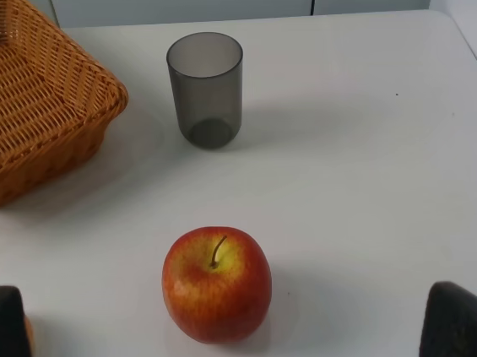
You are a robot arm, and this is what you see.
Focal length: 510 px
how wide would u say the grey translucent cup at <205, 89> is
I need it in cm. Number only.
6.4
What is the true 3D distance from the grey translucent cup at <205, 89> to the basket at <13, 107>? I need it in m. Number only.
0.237
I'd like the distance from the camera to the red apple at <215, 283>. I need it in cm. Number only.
33.6
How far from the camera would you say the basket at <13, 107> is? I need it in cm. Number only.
56.0
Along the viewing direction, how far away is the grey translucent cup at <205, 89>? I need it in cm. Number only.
44.8
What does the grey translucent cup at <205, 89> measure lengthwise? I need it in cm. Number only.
11.2
